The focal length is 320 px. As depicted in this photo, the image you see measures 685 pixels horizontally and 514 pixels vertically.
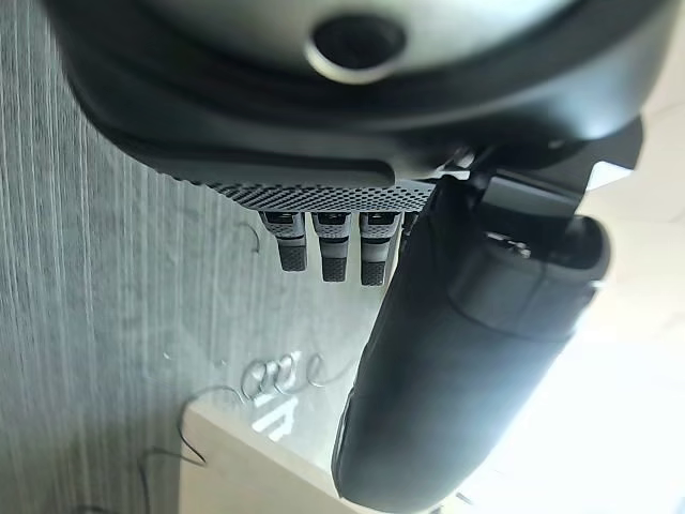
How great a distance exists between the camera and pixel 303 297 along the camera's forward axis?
1344 mm

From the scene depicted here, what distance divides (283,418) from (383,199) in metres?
1.520

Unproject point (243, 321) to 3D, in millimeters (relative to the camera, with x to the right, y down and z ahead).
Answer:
(-364, 164, 1048)

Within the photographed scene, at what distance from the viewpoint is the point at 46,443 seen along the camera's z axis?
613mm

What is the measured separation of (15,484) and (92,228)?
48.7 cm

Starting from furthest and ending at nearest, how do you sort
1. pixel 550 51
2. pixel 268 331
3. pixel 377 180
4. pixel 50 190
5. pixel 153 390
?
pixel 268 331 → pixel 153 390 → pixel 50 190 → pixel 377 180 → pixel 550 51

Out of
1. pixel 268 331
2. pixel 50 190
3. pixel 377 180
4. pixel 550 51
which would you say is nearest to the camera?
pixel 550 51

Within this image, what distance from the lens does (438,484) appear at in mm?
74

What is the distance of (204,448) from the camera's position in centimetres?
86.4

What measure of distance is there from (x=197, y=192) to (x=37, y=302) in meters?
0.371

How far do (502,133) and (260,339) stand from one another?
46.76 inches

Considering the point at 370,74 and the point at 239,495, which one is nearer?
the point at 370,74

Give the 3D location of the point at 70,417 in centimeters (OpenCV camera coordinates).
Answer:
(-57.1, 29.1, 64.6)

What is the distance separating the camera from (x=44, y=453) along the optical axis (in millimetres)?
612

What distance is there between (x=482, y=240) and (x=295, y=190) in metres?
0.055

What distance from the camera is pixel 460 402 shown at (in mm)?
65

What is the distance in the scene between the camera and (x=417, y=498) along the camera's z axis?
77 millimetres

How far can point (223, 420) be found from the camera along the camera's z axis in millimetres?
859

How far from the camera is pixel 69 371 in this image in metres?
0.626

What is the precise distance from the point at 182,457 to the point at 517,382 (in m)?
1.108

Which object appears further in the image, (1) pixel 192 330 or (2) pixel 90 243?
(1) pixel 192 330

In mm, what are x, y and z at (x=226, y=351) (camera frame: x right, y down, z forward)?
(-404, 251, 1009)
